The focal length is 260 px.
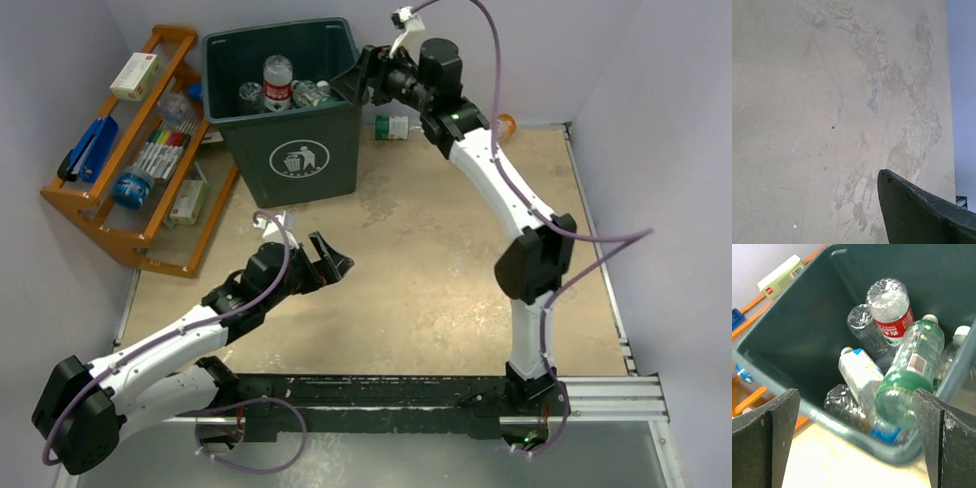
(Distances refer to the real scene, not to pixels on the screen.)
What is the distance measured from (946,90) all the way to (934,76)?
0.263 feet

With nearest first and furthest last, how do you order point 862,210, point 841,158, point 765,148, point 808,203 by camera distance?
point 765,148 → point 808,203 → point 841,158 → point 862,210

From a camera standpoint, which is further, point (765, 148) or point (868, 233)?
point (868, 233)

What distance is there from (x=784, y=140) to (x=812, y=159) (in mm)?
50

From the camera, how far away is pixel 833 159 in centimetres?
36.2

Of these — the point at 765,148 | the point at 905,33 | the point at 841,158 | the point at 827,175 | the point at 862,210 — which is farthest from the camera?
the point at 905,33

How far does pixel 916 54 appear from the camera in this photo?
0.58m

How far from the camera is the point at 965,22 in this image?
719 mm

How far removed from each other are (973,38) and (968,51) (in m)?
0.03

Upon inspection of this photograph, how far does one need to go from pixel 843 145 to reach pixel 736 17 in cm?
21.4

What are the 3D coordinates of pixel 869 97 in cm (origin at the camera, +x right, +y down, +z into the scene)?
(2.2, -3.9, 43.5)

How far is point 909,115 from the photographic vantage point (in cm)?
53.7

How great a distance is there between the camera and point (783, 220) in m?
0.29

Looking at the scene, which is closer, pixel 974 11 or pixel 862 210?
pixel 862 210

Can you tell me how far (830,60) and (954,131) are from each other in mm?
491

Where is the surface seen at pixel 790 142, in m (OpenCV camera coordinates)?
(-0.076, 0.025, 0.304)

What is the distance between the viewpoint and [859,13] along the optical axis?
42.6 centimetres

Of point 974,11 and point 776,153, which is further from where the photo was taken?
point 974,11

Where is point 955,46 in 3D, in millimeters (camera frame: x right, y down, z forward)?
(256, -193, 732)

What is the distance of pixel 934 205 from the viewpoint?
9.5 cm

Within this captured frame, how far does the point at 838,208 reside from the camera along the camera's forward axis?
365mm

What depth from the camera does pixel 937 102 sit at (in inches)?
25.61

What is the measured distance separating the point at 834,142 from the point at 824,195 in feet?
0.24
